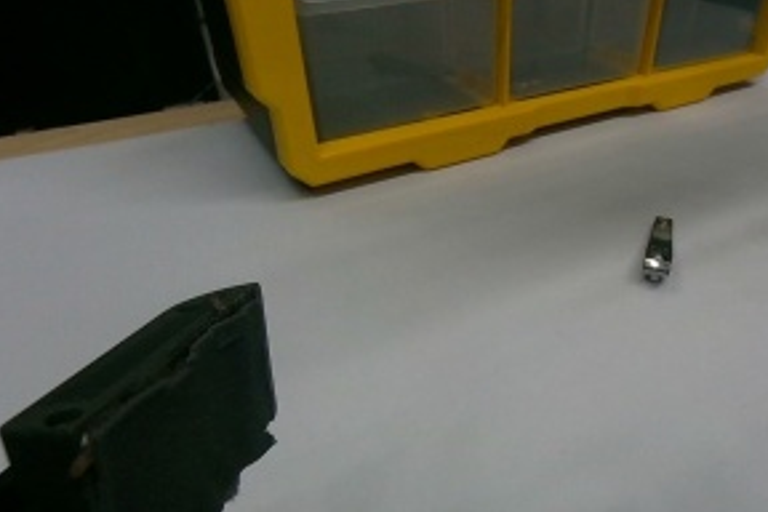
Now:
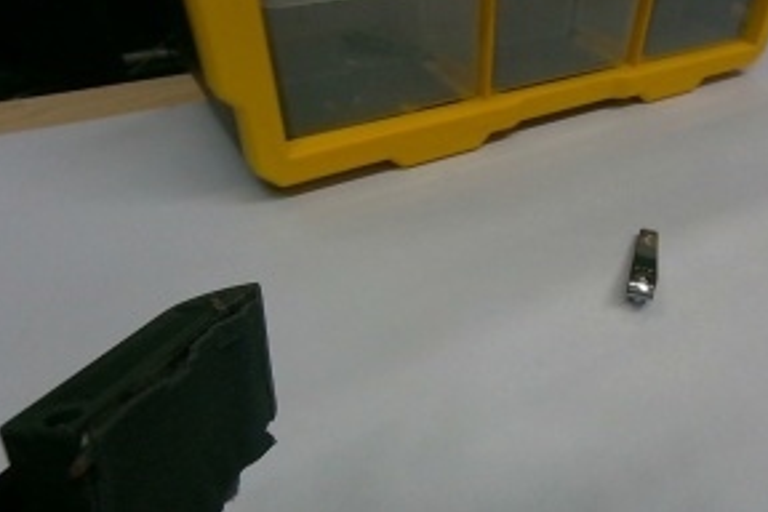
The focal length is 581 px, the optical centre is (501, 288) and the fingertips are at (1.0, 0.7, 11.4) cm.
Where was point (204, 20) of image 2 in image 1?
[245, 25]
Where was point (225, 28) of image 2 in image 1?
[264, 33]
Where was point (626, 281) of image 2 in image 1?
[643, 259]
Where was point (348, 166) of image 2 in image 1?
[374, 167]
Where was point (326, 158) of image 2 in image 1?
[355, 159]
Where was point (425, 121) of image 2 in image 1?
[447, 125]
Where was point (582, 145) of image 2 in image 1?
[598, 148]
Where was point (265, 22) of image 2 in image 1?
[300, 29]
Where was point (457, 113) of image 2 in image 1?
[477, 117]
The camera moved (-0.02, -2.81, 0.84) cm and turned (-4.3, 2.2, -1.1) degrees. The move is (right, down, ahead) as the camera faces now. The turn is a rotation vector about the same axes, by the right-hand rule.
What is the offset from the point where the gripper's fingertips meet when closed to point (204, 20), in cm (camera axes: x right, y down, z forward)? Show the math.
Match in image 1: (245, 25)
Lens distortion: small
Corrected for the turn = (245, 25) rotated by (4.3, -2.2, 1.1) degrees = (213, -40)
Disparity in y = -40 - 20 = -60 px
Pixels from centre = -40 - 288 = -328 px
Depth = (focal length · move down - pixels from centre · move ahead) / disparity = (581 · (-2.81) - (-328) · 0.84) / (-60) = (-1632.61 - (-275.52)) / (-60) = -1357.09 / (-60) = 22.6 cm
Right of the camera ≈ -11.7 cm
Down from the camera ≈ -10.5 cm
Offset = (right, down, depth) - fingertips = (-11.7, -10.5, 22.6) - (1.0, 0.7, 11.4) = (-12.7, -11.2, 11.2) cm
Would the fingertips close on that exact spot? no
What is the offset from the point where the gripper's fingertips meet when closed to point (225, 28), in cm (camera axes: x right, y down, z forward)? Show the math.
Match in image 1: (264, 33)
Lens distortion: small
Corrected for the turn = (264, 33) rotated by (4.3, -2.2, 1.1) degrees = (234, -31)
Disparity in y = -31 - 28 = -59 px
Pixels from centre = -31 - 288 = -319 px
Depth = (focal length · move down - pixels from centre · move ahead) / disparity = (581 · (-2.81) - (-319) · 0.84) / (-59) = (-1632.61 - (-267.96)) / (-59) = -1364.65 / (-59) = 23.1 cm
Right of the camera ≈ -11.1 cm
Down from the camera ≈ -10.5 cm
Offset = (right, down, depth) - fingertips = (-11.1, -10.5, 23.1) - (1.0, 0.7, 11.4) = (-12.1, -11.2, 11.7) cm
Would the fingertips close on that exact spot? no
